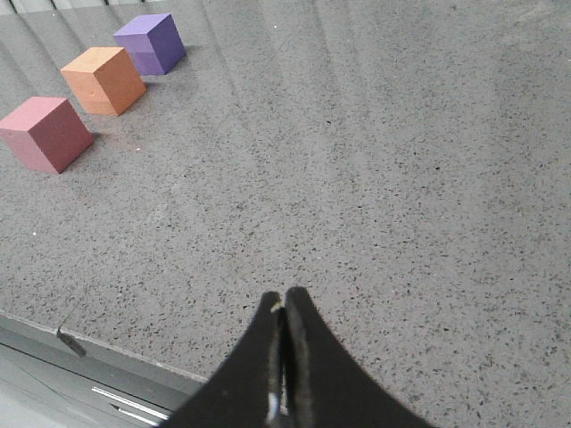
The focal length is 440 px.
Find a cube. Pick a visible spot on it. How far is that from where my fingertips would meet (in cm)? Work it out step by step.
Where the fingertips would meet: at (293, 324), depth ~ 11.7 cm
Cube: at (45, 131), depth ~ 46.5 cm
Forward = object depth - fingertip depth = 46.5 - 11.7 = 34.8 cm
Right of the fingertips ~ -25.2 cm
Down from the fingertips ~ -10.8 cm
Total distance = sqrt(forward**2 + right**2 + down**2) = sqrt(34.8**2 + (-25.2)**2 + (-10.8)**2) = 44.3 cm
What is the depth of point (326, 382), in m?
0.072
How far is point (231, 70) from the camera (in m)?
0.571
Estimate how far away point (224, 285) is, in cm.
32.5
